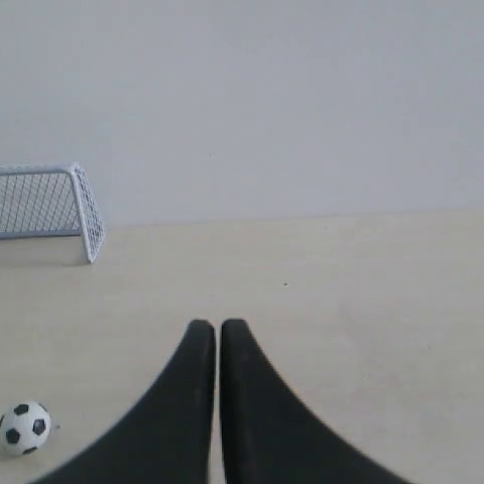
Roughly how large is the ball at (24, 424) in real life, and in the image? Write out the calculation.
Real span ≈ 3.4 cm
Endpoints: (17, 404), (34, 451)
Apparent span = √((34 − 17)² + (451 − 404)²) = 50 px
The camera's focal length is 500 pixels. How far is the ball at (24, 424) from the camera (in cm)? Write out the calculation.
Distance from the camera = focal length × real span ÷ apparent span = 500 × 3.4 ÷ 50 = 34.0 cm
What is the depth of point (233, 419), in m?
0.08
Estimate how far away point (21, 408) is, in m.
0.35
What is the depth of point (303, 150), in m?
0.65
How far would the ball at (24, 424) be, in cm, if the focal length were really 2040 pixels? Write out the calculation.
Distance from the camera = focal length × real span ÷ apparent span = 2040 × 3.4 ÷ 50 = 138.7 cm
